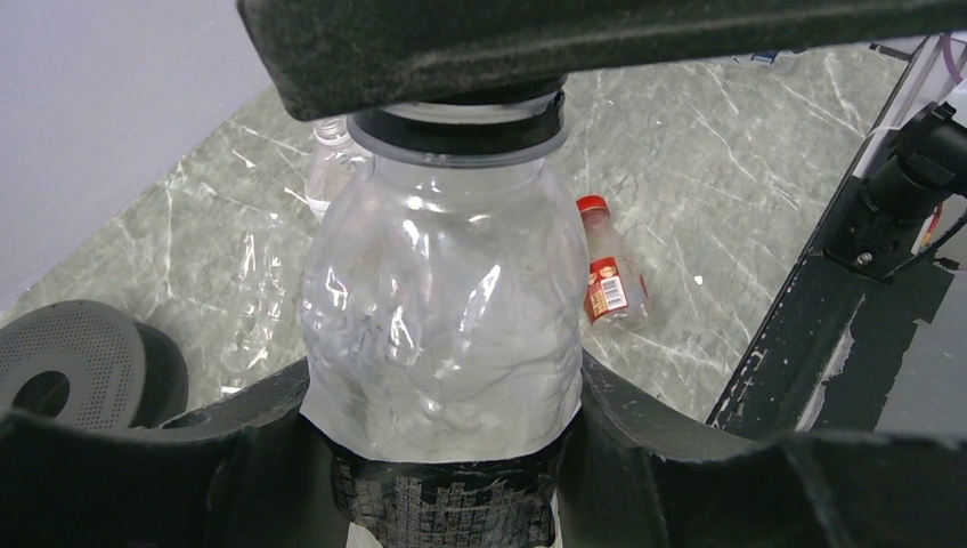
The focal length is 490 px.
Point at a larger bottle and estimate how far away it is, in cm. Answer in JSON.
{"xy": [445, 285], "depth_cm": 7.5}
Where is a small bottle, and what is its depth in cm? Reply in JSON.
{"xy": [616, 301], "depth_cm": 46.0}
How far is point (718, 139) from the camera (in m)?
0.592
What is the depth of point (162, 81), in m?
0.596
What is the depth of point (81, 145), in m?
0.561
